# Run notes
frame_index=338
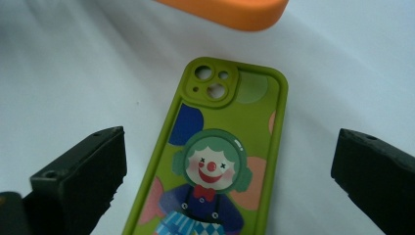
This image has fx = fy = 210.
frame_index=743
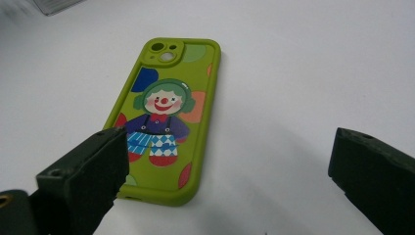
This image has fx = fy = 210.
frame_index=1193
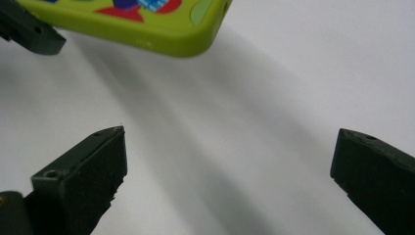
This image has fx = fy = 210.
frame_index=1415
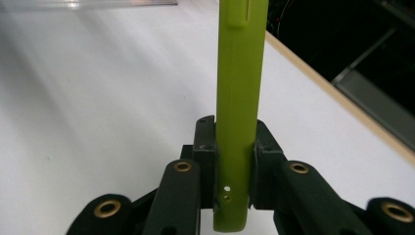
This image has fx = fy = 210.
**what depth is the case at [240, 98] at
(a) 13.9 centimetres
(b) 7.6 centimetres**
b

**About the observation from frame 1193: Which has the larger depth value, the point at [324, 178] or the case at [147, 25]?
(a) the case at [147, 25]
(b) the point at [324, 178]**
b

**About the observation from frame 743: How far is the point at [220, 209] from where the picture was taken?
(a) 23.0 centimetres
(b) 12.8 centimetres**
b

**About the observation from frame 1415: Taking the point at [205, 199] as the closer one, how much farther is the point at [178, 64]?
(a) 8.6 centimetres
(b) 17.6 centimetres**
b

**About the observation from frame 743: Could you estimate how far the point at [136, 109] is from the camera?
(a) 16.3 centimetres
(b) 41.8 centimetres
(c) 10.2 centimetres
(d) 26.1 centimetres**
a

